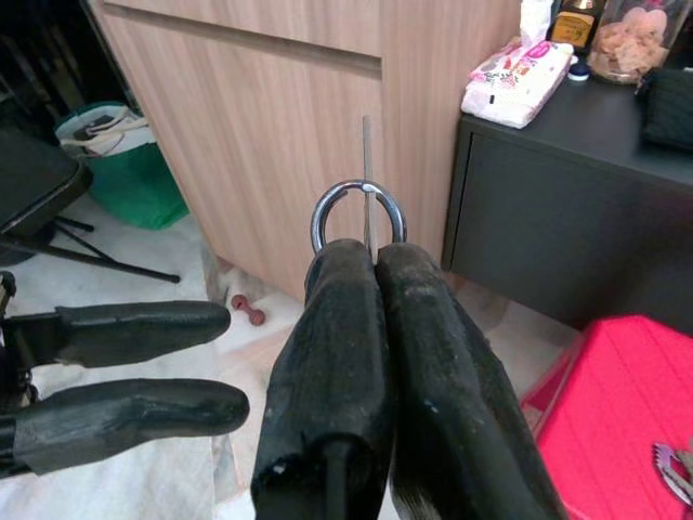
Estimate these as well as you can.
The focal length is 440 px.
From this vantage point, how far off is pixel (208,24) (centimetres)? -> 58.6 cm
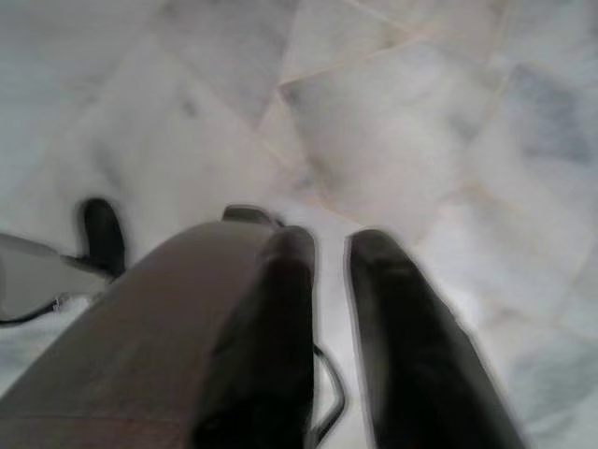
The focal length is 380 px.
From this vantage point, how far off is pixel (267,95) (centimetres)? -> 60.3 cm
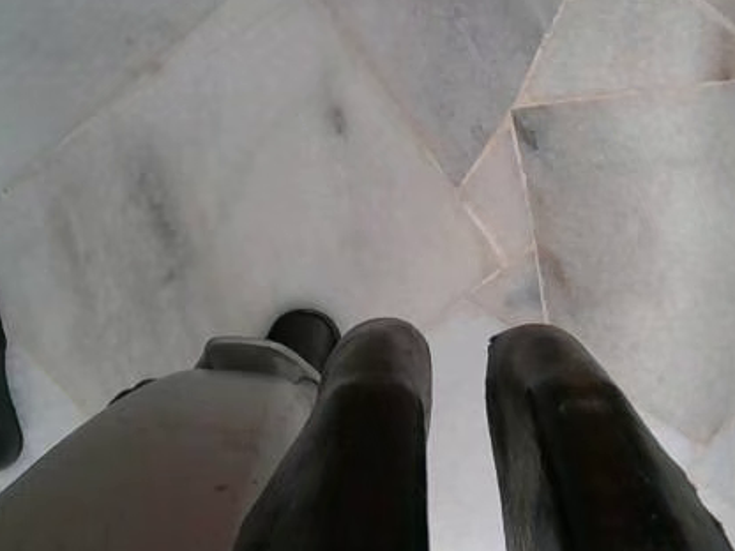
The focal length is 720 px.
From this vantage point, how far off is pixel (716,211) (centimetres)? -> 60.7 cm
